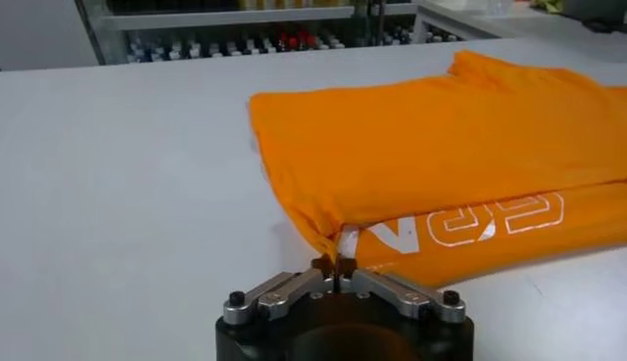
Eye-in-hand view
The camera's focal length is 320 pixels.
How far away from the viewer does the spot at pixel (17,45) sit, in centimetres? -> Approximately 102.2 centimetres.
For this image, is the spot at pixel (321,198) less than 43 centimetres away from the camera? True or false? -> True.
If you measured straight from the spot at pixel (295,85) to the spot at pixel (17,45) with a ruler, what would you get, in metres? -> approx 1.104 metres
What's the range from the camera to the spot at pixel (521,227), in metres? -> About 0.259 metres from the camera.
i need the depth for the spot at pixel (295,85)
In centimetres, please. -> Roughly 48.2 centimetres from the viewpoint.
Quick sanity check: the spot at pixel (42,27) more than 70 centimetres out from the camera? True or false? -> True.
